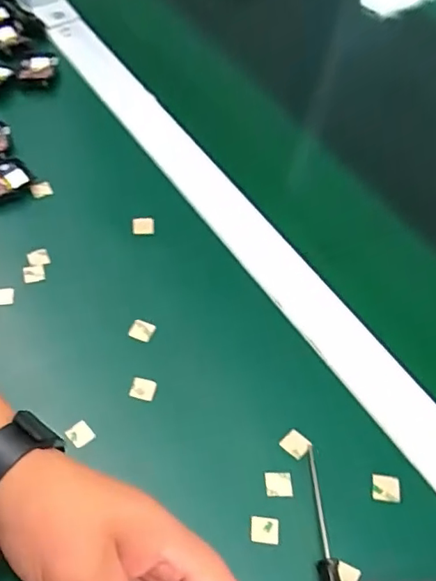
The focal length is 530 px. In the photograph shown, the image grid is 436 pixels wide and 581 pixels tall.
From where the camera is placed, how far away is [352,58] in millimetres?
1098

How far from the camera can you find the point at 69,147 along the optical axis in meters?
0.50

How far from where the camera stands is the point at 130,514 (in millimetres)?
219

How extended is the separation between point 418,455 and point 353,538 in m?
0.07

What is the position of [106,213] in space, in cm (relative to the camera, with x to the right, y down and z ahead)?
(-9.3, -5.6, 45.7)

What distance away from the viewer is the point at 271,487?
32.2 cm

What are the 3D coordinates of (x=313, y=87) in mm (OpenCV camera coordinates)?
(149, -329, 1158)

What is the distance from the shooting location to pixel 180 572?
21.5cm

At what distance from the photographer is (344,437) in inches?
13.96

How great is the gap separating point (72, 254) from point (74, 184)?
0.246 ft

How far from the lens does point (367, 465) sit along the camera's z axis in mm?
342

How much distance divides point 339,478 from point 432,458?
6.1 centimetres

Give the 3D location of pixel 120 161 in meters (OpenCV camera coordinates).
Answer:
(-0.088, -0.101, 0.495)

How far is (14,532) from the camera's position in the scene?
0.681 ft

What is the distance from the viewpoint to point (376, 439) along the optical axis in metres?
0.36
